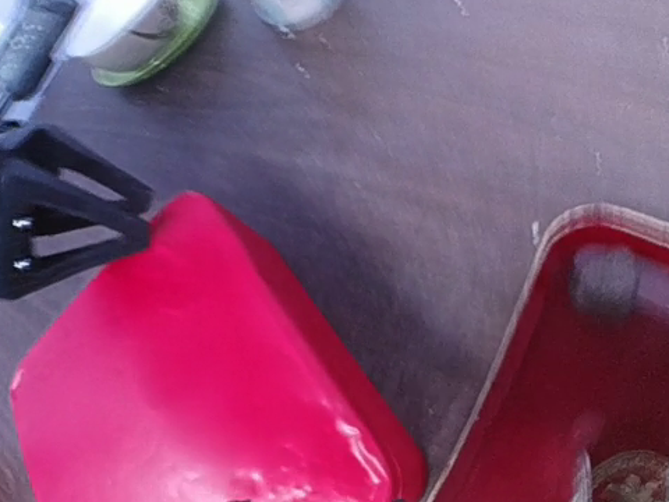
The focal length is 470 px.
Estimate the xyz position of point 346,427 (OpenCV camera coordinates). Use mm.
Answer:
(4, 60, 155)

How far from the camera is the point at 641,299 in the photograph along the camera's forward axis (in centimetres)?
18.8

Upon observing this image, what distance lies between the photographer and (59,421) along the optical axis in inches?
8.09

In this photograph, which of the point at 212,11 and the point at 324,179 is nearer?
the point at 324,179

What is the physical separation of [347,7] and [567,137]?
199mm

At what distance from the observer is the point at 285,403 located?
16.5 cm

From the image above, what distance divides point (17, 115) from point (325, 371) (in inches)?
23.36

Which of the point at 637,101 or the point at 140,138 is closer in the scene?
the point at 637,101

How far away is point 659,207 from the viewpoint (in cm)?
19.8

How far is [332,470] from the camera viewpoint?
5.89 inches

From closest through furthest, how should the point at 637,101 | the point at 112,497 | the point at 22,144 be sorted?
1. the point at 112,497
2. the point at 22,144
3. the point at 637,101

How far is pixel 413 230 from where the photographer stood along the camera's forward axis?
24.6 cm

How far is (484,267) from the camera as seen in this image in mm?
225

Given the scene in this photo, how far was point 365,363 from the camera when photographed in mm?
230

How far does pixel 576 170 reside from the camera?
0.223 metres

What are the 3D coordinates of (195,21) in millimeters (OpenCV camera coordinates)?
(-122, -208, 380)

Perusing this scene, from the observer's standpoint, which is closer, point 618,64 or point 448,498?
point 448,498

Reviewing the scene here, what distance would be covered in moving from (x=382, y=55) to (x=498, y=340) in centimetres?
20.1

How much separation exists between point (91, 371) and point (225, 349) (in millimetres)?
83

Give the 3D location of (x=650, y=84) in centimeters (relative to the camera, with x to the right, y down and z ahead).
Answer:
(18.3, -9.7, 22.1)

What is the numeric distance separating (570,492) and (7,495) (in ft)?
1.345

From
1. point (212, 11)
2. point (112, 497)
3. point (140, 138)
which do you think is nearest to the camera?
point (112, 497)

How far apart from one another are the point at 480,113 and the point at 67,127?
0.414 m
